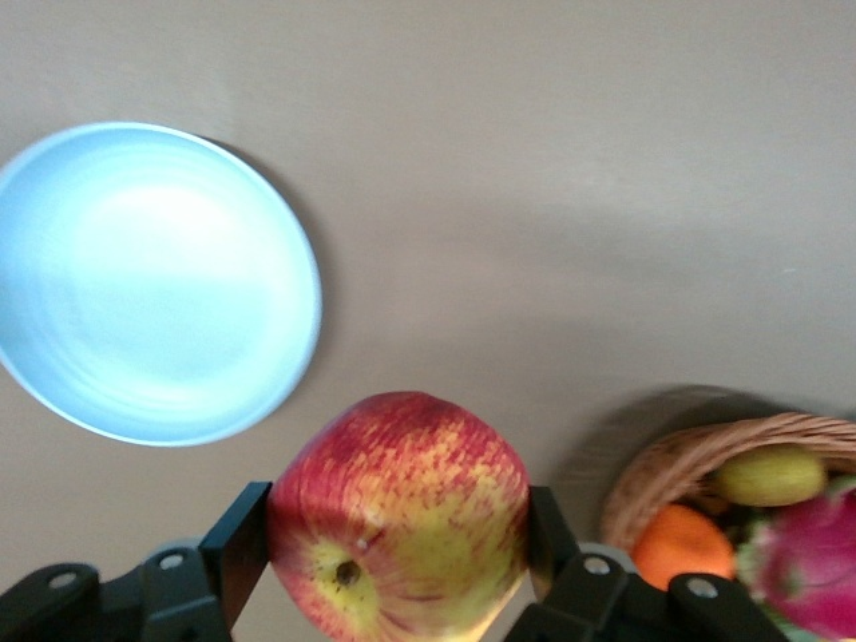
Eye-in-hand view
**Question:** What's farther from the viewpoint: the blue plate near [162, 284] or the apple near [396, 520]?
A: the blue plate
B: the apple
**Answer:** A

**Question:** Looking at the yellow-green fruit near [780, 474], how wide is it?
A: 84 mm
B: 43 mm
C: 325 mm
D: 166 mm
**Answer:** B

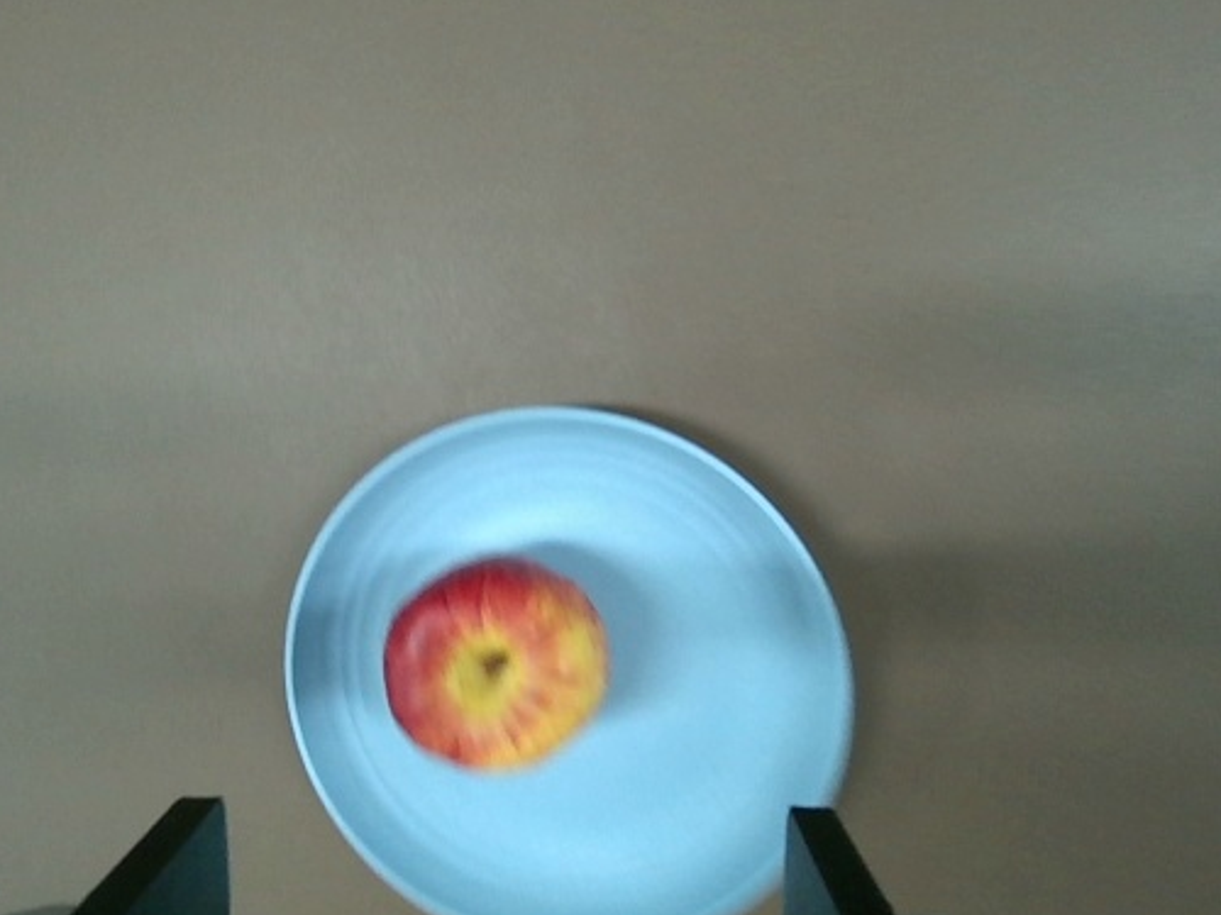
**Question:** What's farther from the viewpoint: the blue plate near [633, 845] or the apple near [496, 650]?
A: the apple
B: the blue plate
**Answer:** B

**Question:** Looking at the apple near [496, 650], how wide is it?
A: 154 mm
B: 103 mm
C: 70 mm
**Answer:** C

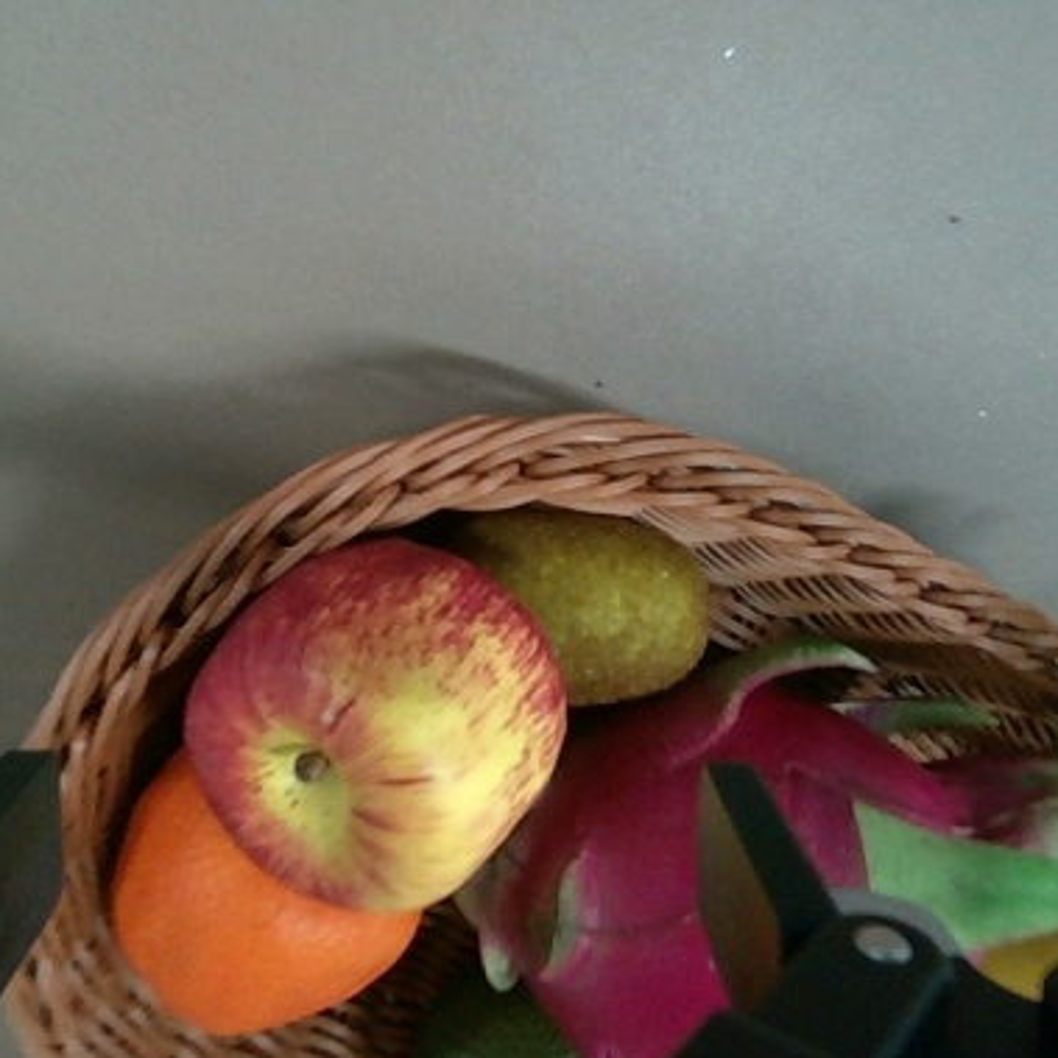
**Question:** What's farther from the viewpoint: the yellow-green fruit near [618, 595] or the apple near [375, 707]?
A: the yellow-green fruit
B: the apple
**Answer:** A

